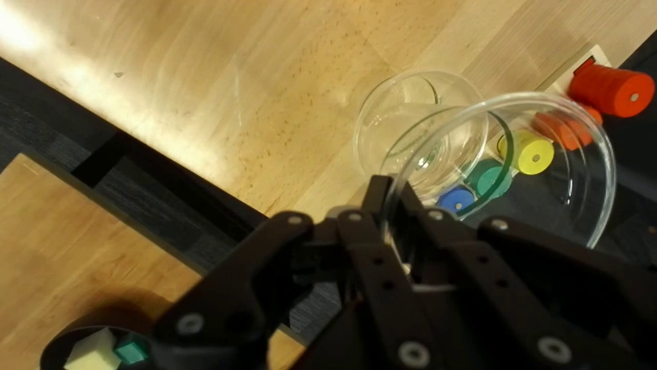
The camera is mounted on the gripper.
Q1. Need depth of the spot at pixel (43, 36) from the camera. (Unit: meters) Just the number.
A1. 0.289

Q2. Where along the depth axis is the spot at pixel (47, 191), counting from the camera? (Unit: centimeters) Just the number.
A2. 49.3

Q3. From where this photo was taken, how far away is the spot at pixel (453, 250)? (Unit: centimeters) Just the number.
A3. 10.5

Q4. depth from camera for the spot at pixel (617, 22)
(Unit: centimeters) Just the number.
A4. 34.7

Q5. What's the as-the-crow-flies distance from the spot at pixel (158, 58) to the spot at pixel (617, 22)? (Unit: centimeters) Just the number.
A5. 41.0

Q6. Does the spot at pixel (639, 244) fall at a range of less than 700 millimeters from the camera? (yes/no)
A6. No

